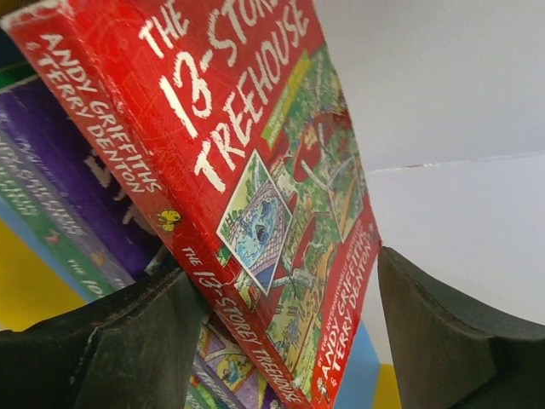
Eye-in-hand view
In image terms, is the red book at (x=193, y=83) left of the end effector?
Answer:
Yes.
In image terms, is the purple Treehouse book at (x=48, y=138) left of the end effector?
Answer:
Yes.
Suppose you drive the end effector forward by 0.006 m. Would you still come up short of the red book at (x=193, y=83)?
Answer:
Yes.
